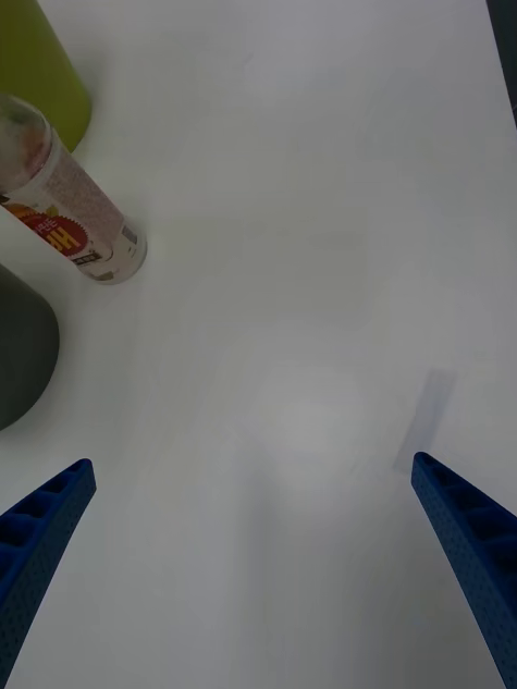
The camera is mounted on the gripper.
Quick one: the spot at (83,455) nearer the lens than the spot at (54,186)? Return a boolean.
false
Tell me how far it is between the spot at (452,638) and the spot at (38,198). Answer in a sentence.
Measured point to point, the spot at (452,638) and the spot at (38,198) are 16.0 in apart.
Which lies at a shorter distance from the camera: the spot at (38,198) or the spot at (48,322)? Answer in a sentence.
From the camera's viewpoint, the closer of the spot at (38,198) and the spot at (48,322) is the spot at (38,198).
